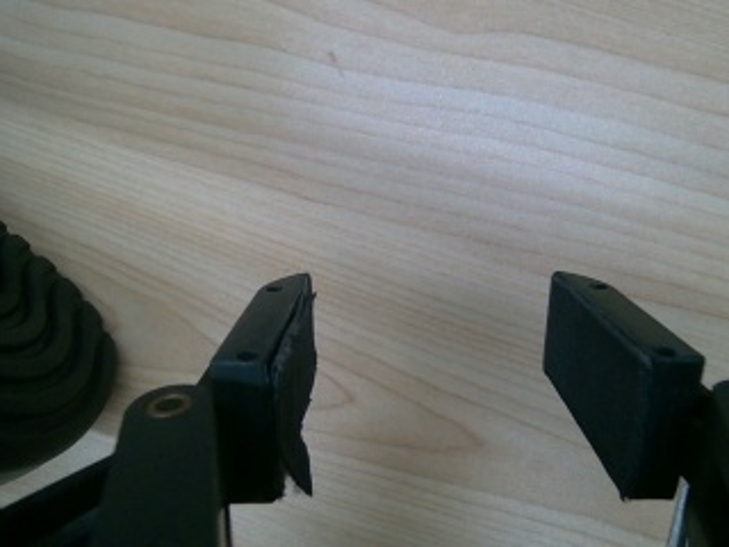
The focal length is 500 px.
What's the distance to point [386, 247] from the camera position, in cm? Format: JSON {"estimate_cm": 15.4}
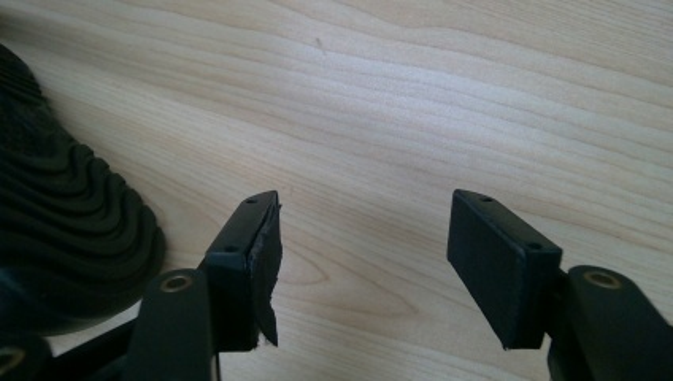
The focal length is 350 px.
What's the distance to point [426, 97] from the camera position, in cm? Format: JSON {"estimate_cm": 15.9}
